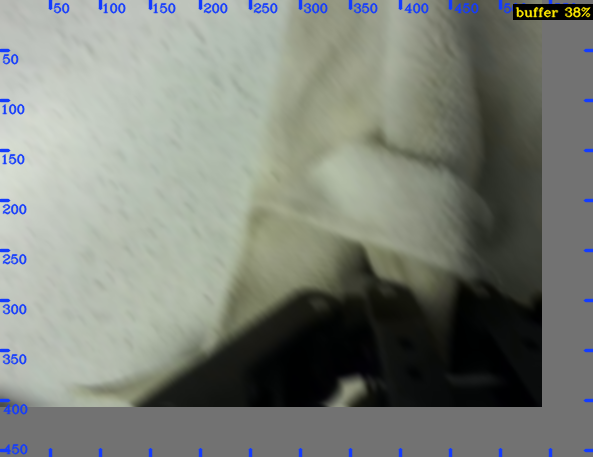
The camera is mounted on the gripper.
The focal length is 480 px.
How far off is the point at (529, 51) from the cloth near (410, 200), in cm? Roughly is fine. ~6 cm
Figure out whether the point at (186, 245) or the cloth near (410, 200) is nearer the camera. the cloth near (410, 200)
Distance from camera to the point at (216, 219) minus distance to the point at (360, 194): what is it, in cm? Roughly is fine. ~4 cm
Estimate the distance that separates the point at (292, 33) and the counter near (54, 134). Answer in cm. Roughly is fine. ~10 cm
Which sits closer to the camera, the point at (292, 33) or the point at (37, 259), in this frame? the point at (292, 33)
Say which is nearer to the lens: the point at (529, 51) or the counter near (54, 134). the point at (529, 51)
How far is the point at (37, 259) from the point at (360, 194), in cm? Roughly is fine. ~14 cm
